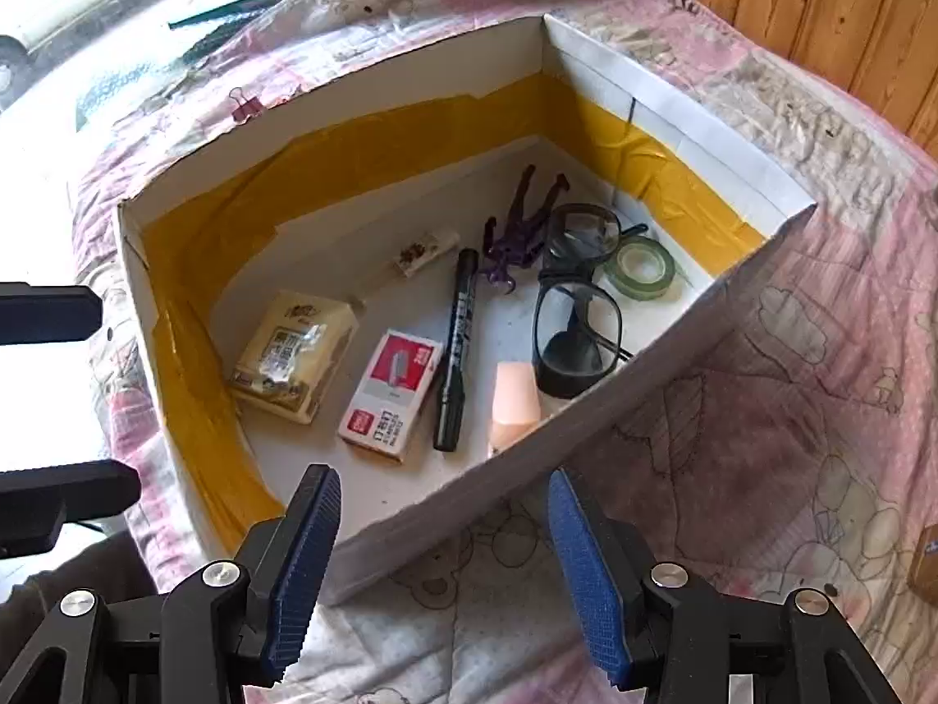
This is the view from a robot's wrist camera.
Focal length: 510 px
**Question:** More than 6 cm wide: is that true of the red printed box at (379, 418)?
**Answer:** No

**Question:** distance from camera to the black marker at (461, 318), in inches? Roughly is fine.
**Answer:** 12 in, roughly.

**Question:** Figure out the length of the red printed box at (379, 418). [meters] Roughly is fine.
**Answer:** close to 0.07 m

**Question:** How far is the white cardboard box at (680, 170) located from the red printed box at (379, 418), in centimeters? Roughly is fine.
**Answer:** Close to 23 cm.

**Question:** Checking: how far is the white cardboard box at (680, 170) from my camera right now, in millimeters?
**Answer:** That's 273 mm.

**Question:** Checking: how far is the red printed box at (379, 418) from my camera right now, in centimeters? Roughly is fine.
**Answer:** Depth: 28 cm.

